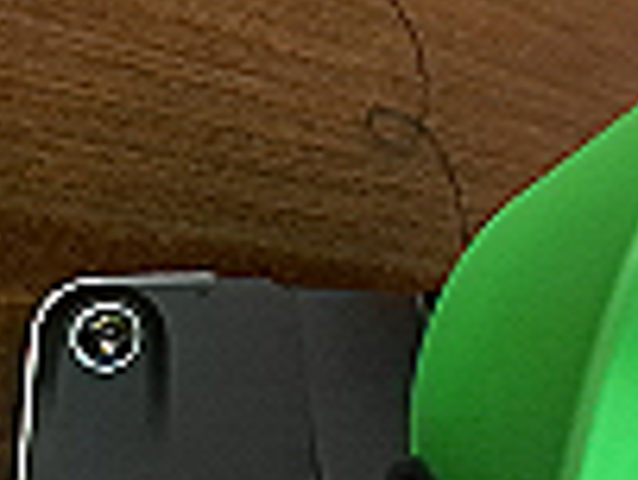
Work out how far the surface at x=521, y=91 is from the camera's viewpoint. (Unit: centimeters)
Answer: 124.7 centimetres
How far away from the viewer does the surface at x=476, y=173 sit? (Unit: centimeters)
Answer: 110.6 centimetres
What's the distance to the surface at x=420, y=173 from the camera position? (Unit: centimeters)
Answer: 104.3 centimetres
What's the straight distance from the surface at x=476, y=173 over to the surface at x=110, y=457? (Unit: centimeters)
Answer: 86.5 centimetres
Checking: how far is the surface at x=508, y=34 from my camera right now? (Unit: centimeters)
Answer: 129.3 centimetres
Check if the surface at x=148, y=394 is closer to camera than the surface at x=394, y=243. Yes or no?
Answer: yes
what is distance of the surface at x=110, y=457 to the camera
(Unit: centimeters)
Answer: 43.8 centimetres
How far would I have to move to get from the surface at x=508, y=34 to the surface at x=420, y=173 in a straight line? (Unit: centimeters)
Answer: 49.4 centimetres
